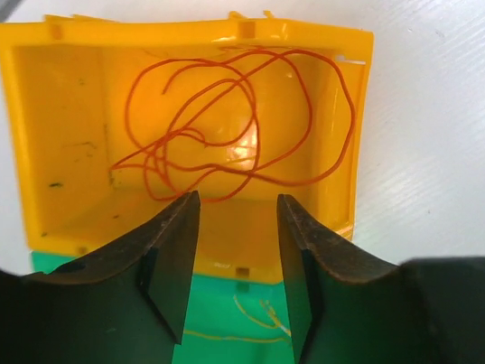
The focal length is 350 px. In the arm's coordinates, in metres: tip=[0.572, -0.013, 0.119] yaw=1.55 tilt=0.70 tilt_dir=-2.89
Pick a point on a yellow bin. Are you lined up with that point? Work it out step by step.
Yellow bin: pixel (70, 70)
Spot straight below the gripper: (273, 155)
Offset right in the image ≈ -0.113 m
Offset up in the image ≈ 0.057 m
Image right, in the arm's axes = (cos(yaw), sin(yaw)) = (cos(1.55), sin(1.55)) = (0.021, 1.000)
Image up, in the arm's axes = (-sin(yaw), cos(yaw)) = (-1.000, 0.021)
Move = offset right × image right + offset up × image up = -0.113 × (0.021, 1.000) + 0.057 × (-1.000, 0.021) = (-0.059, -0.112) m
Goal = tip + move = (0.572, -0.013) + (-0.059, -0.112) = (0.513, -0.125) m
Length of the move = √((-0.059)² + (-0.112)²) = 0.127 m
Lined up (within 0.02 m)? 0.127 ≥ 0.02, so no
